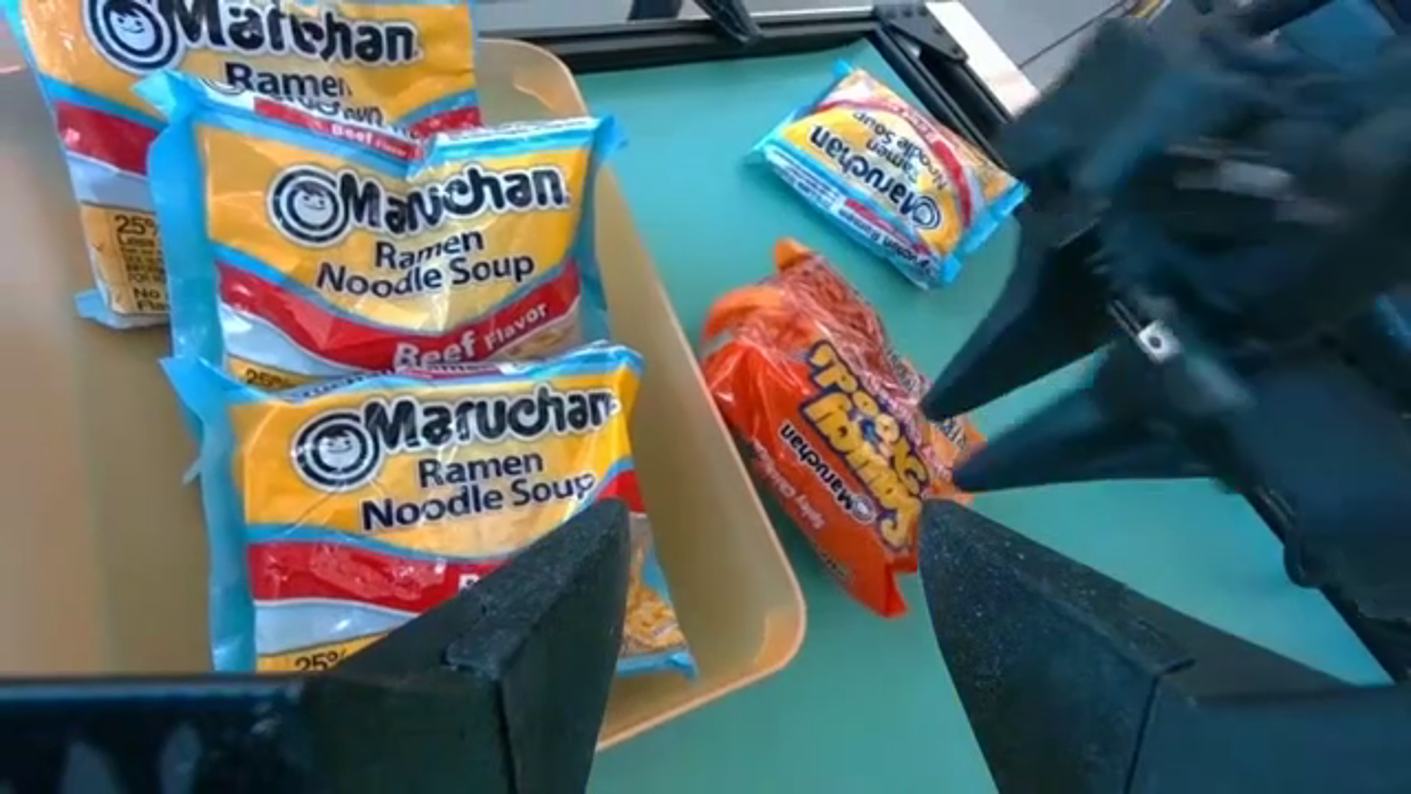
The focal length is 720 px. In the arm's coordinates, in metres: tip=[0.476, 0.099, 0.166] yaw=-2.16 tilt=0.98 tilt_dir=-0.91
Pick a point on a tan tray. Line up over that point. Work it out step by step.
Tan tray: at (104, 539)
Where the gripper would land: (534, 700)
Gap right in the picture: about -0.131 m
Gap up in the picture: about 0.035 m
Picture right, in the arm's axes = (cos(yaw), sin(yaw)) = (cos(-2.16), sin(-2.16)) = (-0.556, -0.831)
Picture up, in the arm's axes = (-sin(yaw), cos(yaw)) = (0.831, -0.556)
Move = gap right * picture right + gap up * picture up = -0.131 * (-0.556, -0.831) + 0.035 * (0.831, -0.556) = (0.102, 0.089) m
New position = tip + move = (0.476, 0.099) + (0.102, 0.089) = (0.578, 0.188) m
Length of the move = sqrt(0.102^2 + 0.089^2) = 0.135 m
Lined up already (within 0.02 m)? 0.135 >= 0.02, so no
